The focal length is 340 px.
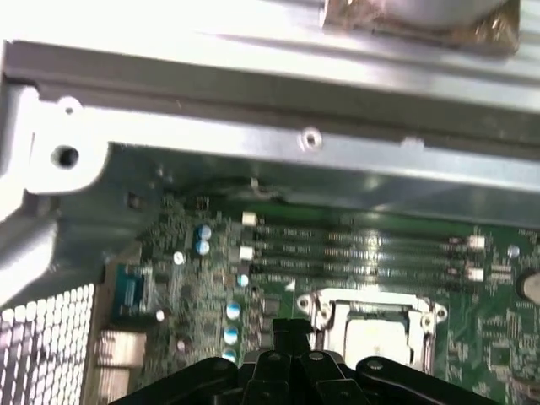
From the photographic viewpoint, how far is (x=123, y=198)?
122 mm

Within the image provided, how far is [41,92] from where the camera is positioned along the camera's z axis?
0.224 ft

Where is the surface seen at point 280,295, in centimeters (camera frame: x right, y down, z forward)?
(0.8, 5.8, 21.5)

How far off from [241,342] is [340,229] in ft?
0.317

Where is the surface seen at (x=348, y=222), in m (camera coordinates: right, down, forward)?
(0.054, 0.011, 0.223)

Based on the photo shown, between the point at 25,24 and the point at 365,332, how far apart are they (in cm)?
31.6

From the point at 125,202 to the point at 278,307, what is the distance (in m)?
0.126

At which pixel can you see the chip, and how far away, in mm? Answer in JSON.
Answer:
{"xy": [326, 307], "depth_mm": 214}

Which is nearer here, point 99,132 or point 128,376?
point 99,132

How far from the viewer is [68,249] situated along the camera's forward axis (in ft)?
0.322

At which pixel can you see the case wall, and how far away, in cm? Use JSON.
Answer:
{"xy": [296, 143], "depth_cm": 7.2}

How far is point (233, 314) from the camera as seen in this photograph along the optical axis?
20.5 centimetres

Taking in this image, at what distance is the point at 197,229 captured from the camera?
0.210 m

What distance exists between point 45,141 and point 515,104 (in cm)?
32.9

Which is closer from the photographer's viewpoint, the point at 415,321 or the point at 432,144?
the point at 432,144

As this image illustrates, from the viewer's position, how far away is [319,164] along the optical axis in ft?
0.238

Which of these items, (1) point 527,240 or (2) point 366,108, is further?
(1) point 527,240

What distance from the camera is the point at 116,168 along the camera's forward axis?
107mm

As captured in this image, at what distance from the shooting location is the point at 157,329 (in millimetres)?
206
